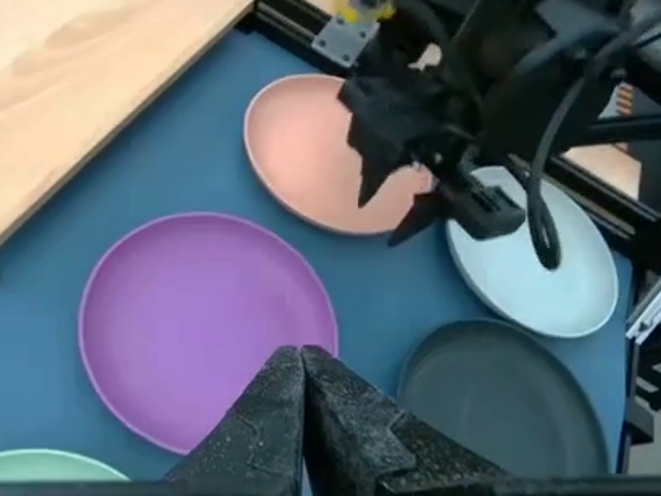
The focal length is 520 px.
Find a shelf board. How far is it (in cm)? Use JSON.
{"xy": [34, 63], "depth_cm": 43.1}
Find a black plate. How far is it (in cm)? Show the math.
Pixel: (489, 387)
Edge pixels: (420, 344), (607, 458)
Size in the image = √((607 − 420)² + (458 − 344)²) = 219 px
Physical size ≈ 18.1 cm
Depth = focal length × physical size ÷ size in the image = 520 × 18.1 ÷ 219 = 43.0 cm
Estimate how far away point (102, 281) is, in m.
0.39
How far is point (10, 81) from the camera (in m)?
0.42
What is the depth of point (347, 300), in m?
0.46
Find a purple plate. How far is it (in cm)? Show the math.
Pixel: (207, 295)
Edge pixels: (94, 385), (296, 251)
Size in the image = √((296 − 94)² + (385 − 251)²) = 242 px
Physical size ≈ 19.2 cm
Depth = focal length × physical size ÷ size in the image = 520 × 19.2 ÷ 242 = 41.3 cm
